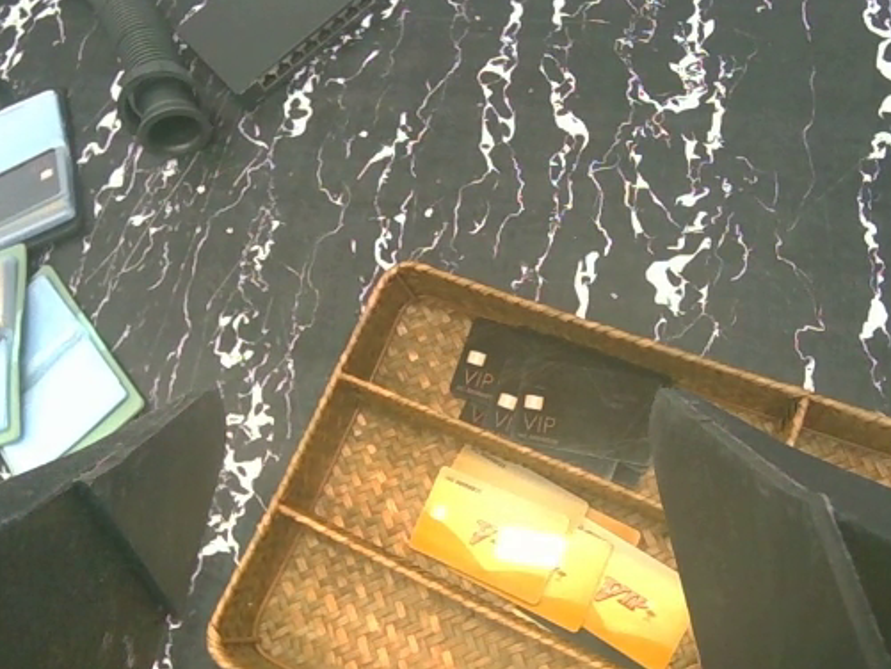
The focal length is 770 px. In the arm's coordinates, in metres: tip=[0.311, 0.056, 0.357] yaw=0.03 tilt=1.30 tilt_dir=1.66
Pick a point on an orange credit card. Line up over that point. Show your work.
Orange credit card: at (498, 538)
Going straight down, the gripper lands at: (548, 564)
Error right in the picture ~ -0.029 m
Error up in the picture ~ 0.016 m
Picture right, in the arm's axes = (cos(yaw), sin(yaw)) = (cos(0.03), sin(0.03)) = (1.000, 0.030)
Picture up, in the arm's axes = (-sin(yaw), cos(yaw)) = (-0.030, 1.000)
Move = error right * picture right + error up * picture up = -0.029 * (1.000, 0.030) + 0.016 * (-0.030, 1.000) = (-0.029, 0.015) m
Target = tip + move = (0.311, 0.056) + (-0.029, 0.015) = (0.282, 0.071) m
Distance to move = sqrt((-0.029)**2 + 0.015**2) = 0.033 m
Lined up to begin with (within 0.02 m)? 0.033 >= 0.02, so no
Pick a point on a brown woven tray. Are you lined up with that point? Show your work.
Brown woven tray: at (353, 627)
Going straight down, the gripper lands at: (548, 564)
Error right in the picture ~ -0.120 m
Error up in the picture ~ -0.032 m
Picture right, in the arm's axes = (cos(yaw), sin(yaw)) = (cos(0.03), sin(0.03)) = (1.000, 0.030)
Picture up, in the arm's axes = (-sin(yaw), cos(yaw)) = (-0.030, 1.000)
Move = error right * picture right + error up * picture up = -0.120 * (1.000, 0.030) + (-0.032) * (-0.030, 1.000) = (-0.119, -0.036) m
Target = tip + move = (0.311, 0.056) + (-0.119, -0.036) = (0.192, 0.020) m
Distance to move = sqrt((-0.119)**2 + (-0.036)**2) = 0.124 m
Lined up (within 0.02 m)? 0.124 >= 0.02, so no
